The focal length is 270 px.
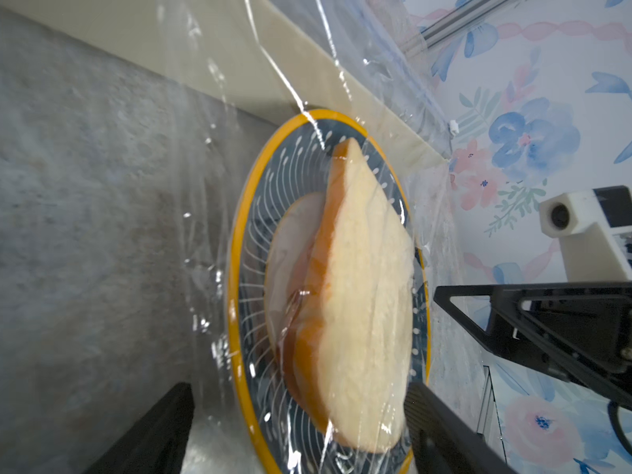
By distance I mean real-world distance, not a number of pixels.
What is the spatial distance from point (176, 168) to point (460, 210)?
667mm

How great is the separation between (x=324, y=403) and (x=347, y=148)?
121 mm

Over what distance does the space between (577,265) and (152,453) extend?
309 millimetres

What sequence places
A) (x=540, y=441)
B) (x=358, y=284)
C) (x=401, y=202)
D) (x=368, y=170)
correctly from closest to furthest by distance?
(x=358, y=284) → (x=368, y=170) → (x=401, y=202) → (x=540, y=441)

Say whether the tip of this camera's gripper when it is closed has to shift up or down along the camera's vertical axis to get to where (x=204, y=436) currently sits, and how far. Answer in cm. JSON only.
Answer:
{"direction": "down", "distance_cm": 2.4}

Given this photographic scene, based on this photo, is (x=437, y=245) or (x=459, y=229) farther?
(x=459, y=229)

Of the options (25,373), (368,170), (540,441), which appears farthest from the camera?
(540,441)

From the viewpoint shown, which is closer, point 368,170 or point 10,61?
point 10,61

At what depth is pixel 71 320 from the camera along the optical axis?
0.078m

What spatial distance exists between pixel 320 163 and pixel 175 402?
121mm

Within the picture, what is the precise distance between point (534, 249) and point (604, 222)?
0.430 meters

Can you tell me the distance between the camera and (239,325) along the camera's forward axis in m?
0.091

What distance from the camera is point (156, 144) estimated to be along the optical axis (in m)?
0.106

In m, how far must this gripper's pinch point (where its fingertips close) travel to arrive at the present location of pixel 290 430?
0.024

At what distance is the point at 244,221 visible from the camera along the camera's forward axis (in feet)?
0.335

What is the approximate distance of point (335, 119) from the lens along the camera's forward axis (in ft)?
0.503

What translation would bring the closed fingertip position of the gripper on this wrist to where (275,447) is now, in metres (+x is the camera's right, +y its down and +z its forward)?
(-0.009, 0.019, 0.000)

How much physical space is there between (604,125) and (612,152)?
4.7 cm

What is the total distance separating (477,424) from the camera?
1.545 ft

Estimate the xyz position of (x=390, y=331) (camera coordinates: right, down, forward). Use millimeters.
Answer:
(43, 52, 158)

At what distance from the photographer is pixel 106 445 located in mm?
80

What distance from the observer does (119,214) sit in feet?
0.303

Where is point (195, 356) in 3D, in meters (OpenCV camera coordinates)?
(-0.050, 0.046, 0.106)

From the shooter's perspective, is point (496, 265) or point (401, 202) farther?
point (496, 265)

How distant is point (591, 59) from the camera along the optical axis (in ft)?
1.685

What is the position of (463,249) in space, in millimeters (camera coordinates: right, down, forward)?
(347, 29, 651)

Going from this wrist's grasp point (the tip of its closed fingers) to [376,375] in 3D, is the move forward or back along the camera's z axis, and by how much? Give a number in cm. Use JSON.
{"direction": "forward", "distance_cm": 4.4}
